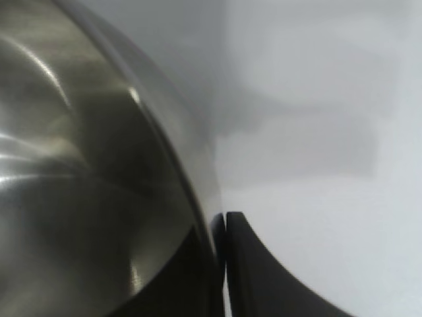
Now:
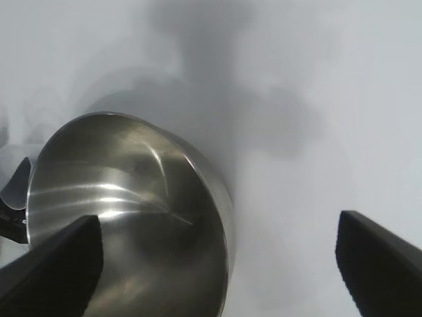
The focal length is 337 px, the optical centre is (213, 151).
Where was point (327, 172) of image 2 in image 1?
[284, 129]
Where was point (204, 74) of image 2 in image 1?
out of view
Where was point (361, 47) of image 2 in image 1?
out of view
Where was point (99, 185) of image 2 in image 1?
out of view
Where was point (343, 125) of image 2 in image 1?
[315, 52]
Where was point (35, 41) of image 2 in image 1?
out of view
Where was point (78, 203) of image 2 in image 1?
out of view
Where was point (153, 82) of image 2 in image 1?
out of view
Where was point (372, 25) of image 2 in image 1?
out of view
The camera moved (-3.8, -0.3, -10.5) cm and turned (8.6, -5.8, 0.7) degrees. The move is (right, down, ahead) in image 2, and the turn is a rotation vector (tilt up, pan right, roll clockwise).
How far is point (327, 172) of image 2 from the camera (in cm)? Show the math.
Match in image 1: (284, 129)
Lens distortion: small
Without the rotation = (284, 129) rotated by (-8.6, 5.8, -0.7) degrees = (321, 179)
Parallax in y = 179 - 172 = 7 px, too small to triangulate
Depth ≈ 27.2 cm
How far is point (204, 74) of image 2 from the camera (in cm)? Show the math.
Match in image 1: out of view, so can't triangulate
Depth ≈ 31.5 cm
